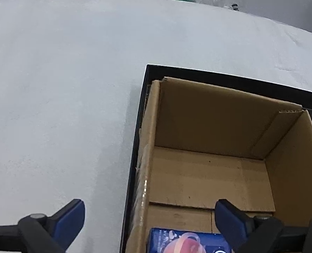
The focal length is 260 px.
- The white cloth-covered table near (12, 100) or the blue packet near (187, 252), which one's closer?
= blue packet
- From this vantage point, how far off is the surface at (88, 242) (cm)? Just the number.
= 21.8
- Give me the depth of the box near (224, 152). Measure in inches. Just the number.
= 10.9
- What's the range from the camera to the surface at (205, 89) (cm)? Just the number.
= 21.4
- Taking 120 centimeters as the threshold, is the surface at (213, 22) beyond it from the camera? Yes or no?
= No
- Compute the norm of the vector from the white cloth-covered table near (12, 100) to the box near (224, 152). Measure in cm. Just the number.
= 27.9
